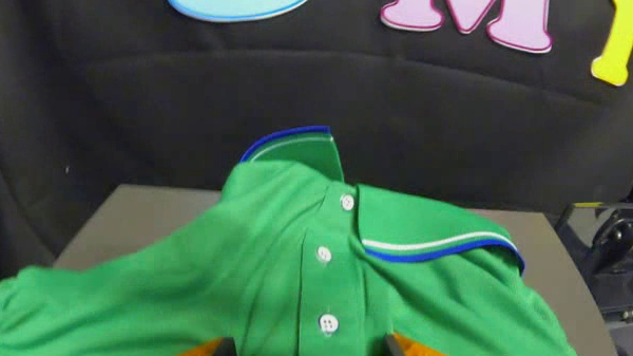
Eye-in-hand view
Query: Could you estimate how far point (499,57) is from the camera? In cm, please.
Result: 60.0 cm
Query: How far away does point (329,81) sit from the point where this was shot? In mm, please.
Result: 657 mm
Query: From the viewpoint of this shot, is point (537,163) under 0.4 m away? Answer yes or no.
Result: No
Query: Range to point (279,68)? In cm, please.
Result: 64.0 cm
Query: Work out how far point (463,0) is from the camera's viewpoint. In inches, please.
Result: 21.1 in
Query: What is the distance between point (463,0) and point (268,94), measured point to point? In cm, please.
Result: 44.6 cm
